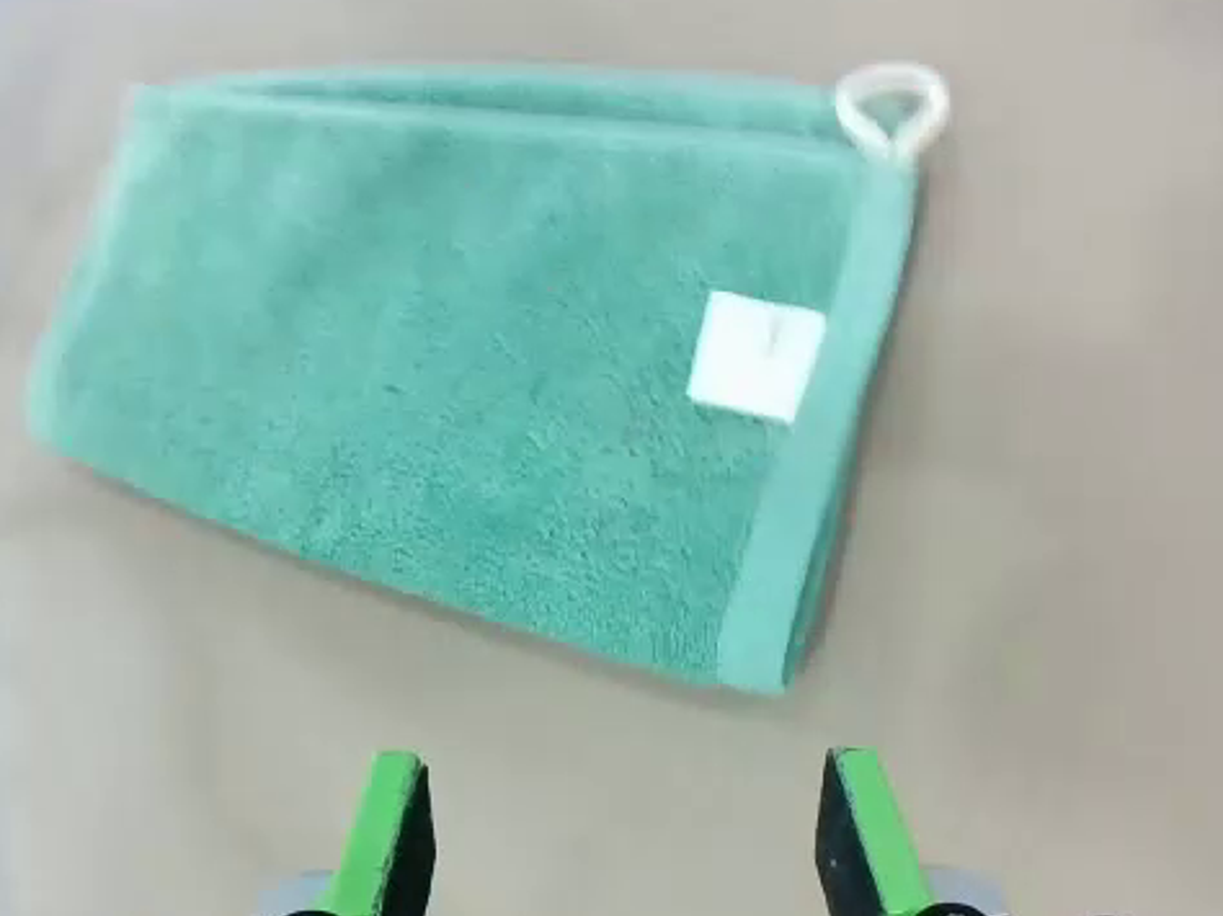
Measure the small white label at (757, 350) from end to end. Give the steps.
True span ≈ 3.2 cm
Endpoints: (744, 410), (768, 302)
Apparent span = √((768 − 744)² + (410 − 302)²) = 111 px
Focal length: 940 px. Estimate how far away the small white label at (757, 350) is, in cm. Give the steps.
Distance from the camera = focal length × true span ÷ apparent span = 940 × 3.2 ÷ 111 = 27.1 cm
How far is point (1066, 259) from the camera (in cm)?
22.6
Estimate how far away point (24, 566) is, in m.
0.42
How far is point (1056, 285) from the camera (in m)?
0.23
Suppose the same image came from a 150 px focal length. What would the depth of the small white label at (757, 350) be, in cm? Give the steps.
Distance from the camera = focal length × true span ÷ apparent span = 150 × 3.2 ÷ 111 = 4.3 cm
